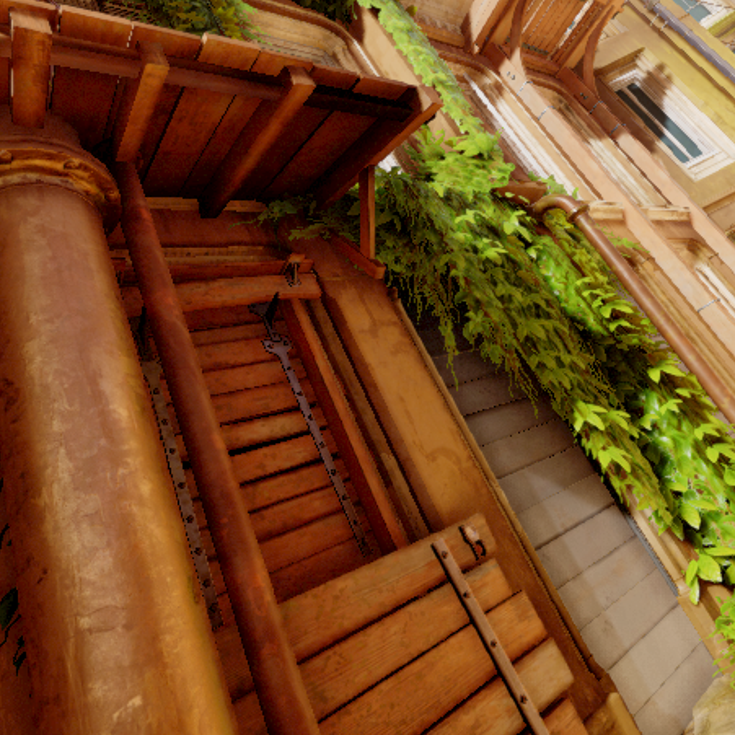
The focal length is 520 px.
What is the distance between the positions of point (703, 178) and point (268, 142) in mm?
9334

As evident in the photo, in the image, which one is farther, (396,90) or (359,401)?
(359,401)

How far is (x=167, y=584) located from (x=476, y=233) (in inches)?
160

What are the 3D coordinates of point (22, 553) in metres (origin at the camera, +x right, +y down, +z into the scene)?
(-1.08, 0.57, 1.73)

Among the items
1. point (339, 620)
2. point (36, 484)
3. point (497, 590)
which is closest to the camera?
point (36, 484)

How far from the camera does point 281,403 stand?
352cm

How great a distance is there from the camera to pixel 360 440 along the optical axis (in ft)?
11.2

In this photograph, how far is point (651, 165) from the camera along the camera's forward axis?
885 cm

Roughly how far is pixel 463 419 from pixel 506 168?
300 centimetres

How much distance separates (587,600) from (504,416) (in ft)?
4.79

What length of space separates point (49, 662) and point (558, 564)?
3315mm

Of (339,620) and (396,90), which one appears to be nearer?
(339,620)

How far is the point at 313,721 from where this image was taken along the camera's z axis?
1.93 meters

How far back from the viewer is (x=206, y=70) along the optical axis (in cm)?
237

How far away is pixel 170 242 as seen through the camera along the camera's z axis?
359 cm

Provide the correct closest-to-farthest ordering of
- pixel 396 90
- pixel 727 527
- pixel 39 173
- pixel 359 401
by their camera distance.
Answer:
pixel 39 173 < pixel 396 90 < pixel 359 401 < pixel 727 527

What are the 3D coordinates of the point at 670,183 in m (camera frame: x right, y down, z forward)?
(5.28, -3.22, 8.65)

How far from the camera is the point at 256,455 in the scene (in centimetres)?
326

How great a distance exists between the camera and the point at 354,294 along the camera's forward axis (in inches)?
162

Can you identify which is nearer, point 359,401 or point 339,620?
point 339,620

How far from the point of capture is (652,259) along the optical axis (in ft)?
23.0

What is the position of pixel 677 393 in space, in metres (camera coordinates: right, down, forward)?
(2.89, 0.23, 4.80)

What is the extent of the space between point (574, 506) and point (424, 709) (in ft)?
7.16
